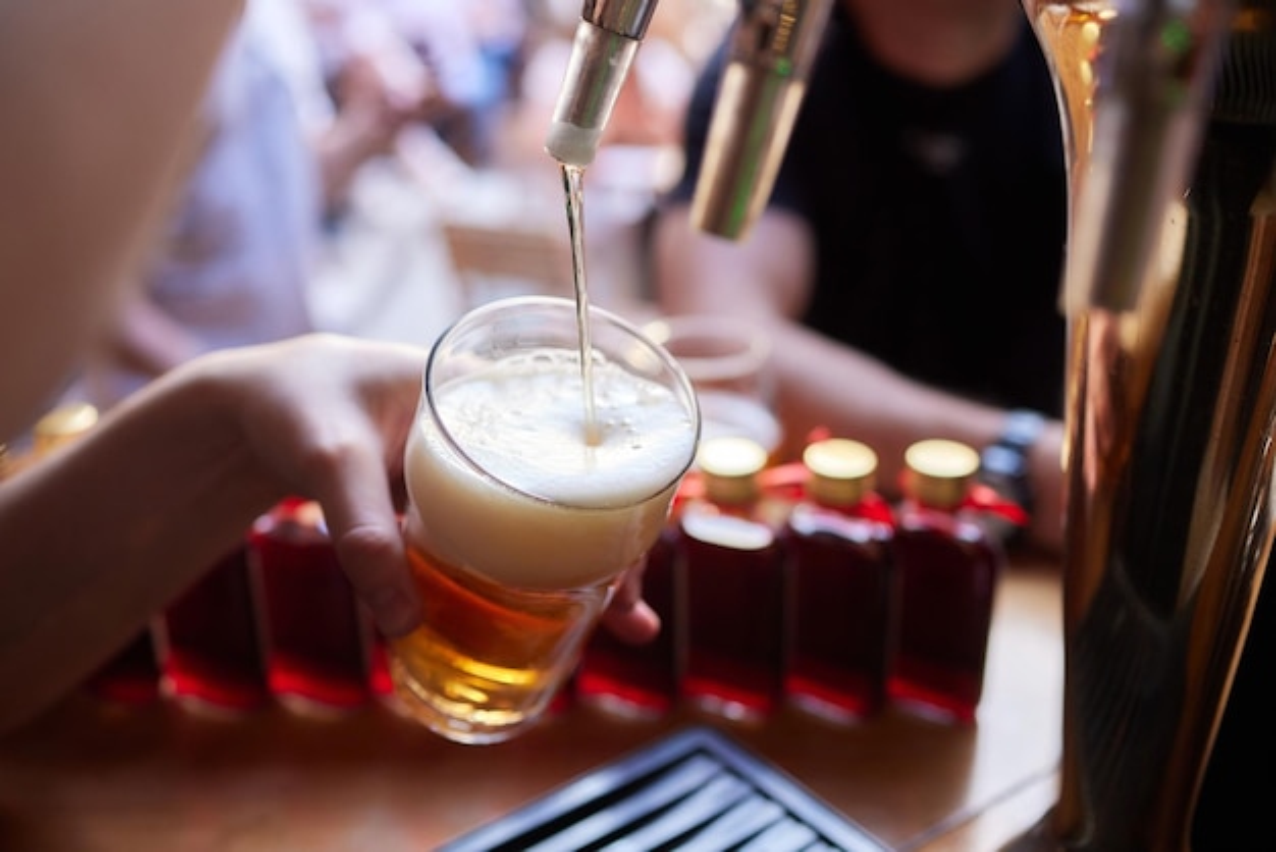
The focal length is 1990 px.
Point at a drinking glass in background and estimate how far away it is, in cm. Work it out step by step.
Location: (528, 504)
Endpoints: (455, 740), (590, 312)
Apparent size = sqrt((590 - 455)^2 + (740 - 312)^2) = 449 px
Actual size: about 14.9 cm
Distance = focal length * actual size / apparent size = 1990 * 14.9 / 449 = 66.0 cm
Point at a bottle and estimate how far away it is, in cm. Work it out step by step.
Location: (840, 586)
Endpoints: (838, 720), (840, 439)
Apparent size = sqrt((840 - 838)^2 + (720 - 439)^2) = 281 px
Actual size: about 11.6 cm
Distance = focal length * actual size / apparent size = 1990 * 11.6 / 281 = 82.1 cm
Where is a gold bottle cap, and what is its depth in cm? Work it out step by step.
Location: (840, 471)
Endpoints: (802, 461), (875, 477)
Apparent size = sqrt((875 - 802)^2 + (477 - 461)^2) = 75 px
Actual size: about 3.1 cm
Distance = focal length * actual size / apparent size = 1990 * 3.1 / 75 = 82.3 cm
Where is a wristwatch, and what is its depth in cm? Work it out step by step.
Location: (1012, 457)
Endpoints: (1003, 496), (1022, 410)
Apparent size = sqrt((1022 - 1003)^2 + (496 - 410)^2) = 88 px
Actual size: about 4.4 cm
Distance = focal length * actual size / apparent size = 1990 * 4.4 / 88 = 99.5 cm
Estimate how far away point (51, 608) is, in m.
0.741
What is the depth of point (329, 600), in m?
0.814
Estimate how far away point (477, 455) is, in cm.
63.9
